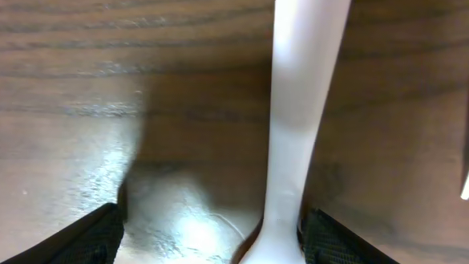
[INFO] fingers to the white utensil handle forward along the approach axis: 0.013 meters
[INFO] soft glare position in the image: (188, 228)
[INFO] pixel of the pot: not in this picture
